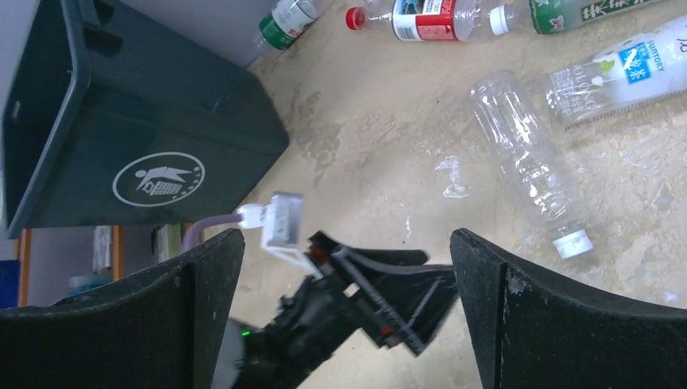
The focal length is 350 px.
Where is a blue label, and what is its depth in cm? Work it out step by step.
Location: (635, 57)
Endpoints: (631, 47), (642, 80)
Size in the image = √((642 - 631)² + (80 - 47)²) = 35 px
True size ≈ 3.2 cm
Distance from the camera = focal length · true size / size in the image = 350 · 3.2 / 35 = 32.0 cm
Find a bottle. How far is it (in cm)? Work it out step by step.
Location: (537, 177)
Endpoints: (481, 80), (583, 253)
Size in the image = √((583 - 481)² + (253 - 80)²) = 201 px
True size ≈ 21.4 cm
Distance from the camera = focal length · true size / size in the image = 350 · 21.4 / 201 = 37.3 cm
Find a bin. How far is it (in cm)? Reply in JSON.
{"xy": [144, 134], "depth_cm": 45.9}
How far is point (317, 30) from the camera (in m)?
0.639
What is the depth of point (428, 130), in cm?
49.0
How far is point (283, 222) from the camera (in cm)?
26.8
